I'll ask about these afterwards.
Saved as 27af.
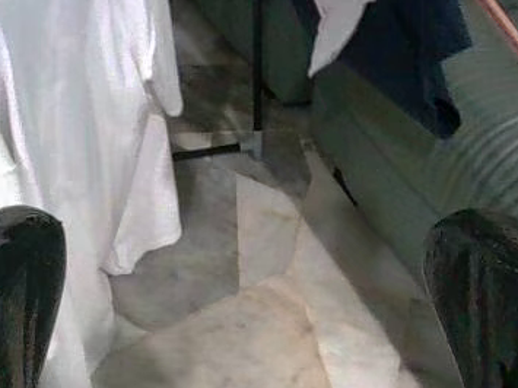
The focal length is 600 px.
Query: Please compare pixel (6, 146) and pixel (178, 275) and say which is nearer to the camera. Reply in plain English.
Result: Pixel (6, 146) sits closer.
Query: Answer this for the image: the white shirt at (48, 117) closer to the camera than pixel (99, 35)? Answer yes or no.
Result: Yes.
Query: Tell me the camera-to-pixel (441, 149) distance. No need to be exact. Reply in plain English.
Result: It's roughly 91 cm from the lens.
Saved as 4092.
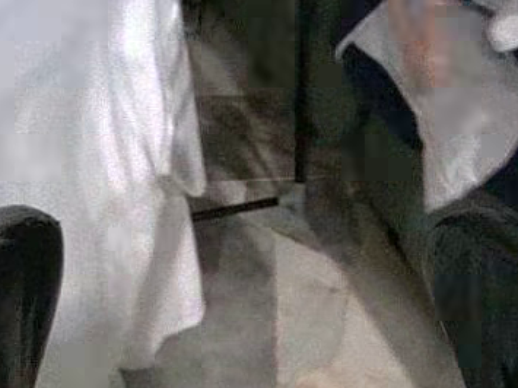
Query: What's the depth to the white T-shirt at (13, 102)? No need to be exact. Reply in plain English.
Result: About 33 cm.
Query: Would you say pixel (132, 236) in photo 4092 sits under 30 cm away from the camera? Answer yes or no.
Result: No.
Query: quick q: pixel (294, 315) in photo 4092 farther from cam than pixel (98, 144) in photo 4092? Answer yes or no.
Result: Yes.
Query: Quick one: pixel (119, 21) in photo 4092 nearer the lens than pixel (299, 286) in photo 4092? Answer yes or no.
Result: Yes.
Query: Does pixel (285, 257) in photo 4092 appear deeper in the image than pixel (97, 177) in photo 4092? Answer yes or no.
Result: Yes.
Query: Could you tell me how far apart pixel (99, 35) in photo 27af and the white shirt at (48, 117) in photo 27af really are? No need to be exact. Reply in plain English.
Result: About 14 cm apart.
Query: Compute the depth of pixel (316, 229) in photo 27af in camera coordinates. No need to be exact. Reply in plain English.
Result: Roughly 121 cm.
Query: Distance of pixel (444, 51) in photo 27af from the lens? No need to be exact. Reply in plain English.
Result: I'd say 67 cm.
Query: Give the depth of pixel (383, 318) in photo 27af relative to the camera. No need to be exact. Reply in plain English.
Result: It's roughly 108 cm from the lens.
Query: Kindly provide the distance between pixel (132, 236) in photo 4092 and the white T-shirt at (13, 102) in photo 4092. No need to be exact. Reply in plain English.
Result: Approximately 28 cm.
